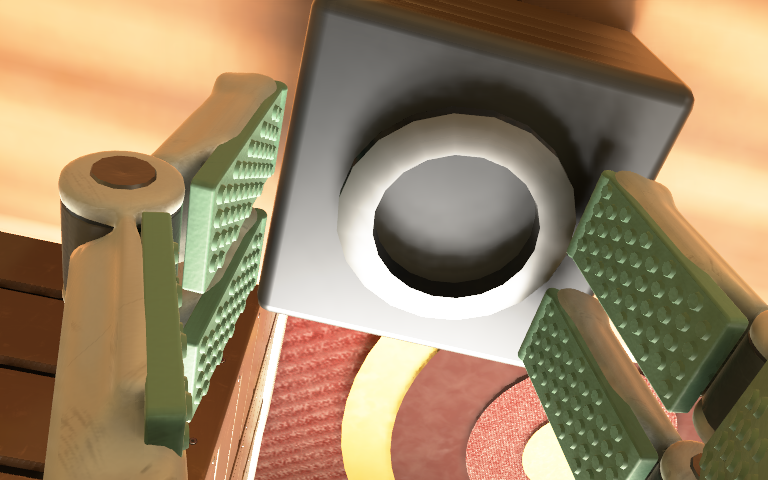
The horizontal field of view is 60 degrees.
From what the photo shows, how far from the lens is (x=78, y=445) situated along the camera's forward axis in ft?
0.20

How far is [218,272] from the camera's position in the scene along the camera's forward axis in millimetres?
125

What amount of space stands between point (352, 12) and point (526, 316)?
8.2 centimetres

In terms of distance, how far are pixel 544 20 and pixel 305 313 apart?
90 mm

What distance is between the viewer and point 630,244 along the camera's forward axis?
121mm

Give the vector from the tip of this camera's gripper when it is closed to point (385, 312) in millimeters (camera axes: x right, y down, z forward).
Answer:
(-9, 13, 28)

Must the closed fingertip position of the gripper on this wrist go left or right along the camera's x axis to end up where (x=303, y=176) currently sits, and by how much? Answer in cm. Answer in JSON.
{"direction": "left", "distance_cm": 2.6}

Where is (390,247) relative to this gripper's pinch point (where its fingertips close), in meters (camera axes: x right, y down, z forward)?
(-0.007, -0.003, 0.018)

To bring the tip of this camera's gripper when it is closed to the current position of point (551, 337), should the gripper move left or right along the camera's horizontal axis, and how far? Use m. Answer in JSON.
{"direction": "right", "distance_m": 0.027}

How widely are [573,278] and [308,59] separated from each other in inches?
3.08

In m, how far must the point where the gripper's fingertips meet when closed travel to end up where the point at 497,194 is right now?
0.02

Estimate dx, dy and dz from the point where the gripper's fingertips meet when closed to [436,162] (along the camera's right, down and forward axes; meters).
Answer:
(0.002, -0.021, 0.006)

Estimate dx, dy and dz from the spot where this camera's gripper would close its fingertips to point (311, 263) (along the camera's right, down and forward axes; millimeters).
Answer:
(-26, 1, 21)

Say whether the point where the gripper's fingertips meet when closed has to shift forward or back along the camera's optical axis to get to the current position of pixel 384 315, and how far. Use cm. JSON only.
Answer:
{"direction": "forward", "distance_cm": 2.8}

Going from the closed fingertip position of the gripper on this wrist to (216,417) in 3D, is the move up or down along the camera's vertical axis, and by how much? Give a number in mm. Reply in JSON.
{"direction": "down", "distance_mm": 117}

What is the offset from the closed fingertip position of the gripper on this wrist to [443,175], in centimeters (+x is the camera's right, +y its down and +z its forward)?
(0.4, -1.9, 0.7)

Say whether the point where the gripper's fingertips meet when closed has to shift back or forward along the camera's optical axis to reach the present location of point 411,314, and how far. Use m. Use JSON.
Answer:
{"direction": "forward", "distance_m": 0.028}

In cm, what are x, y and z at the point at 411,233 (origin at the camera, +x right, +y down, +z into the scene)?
(0.6, -0.1, 15.1)

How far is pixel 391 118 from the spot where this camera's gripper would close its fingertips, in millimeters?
31

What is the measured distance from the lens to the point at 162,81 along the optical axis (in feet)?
0.60
